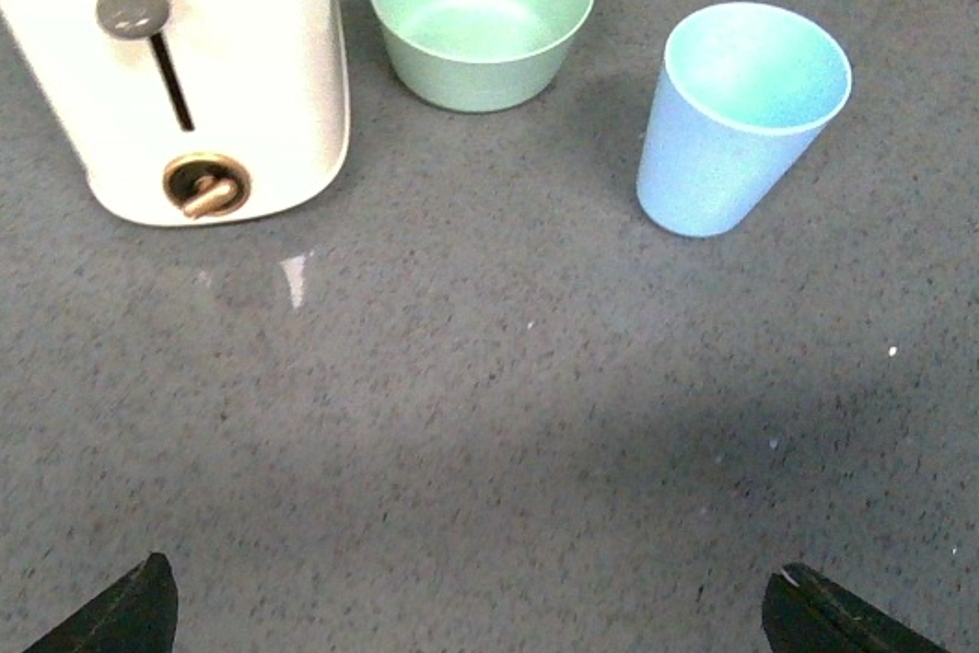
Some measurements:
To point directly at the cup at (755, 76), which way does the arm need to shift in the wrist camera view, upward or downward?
Up
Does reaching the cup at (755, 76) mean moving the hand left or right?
Right
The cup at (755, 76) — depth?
Approx. 0.340 meters
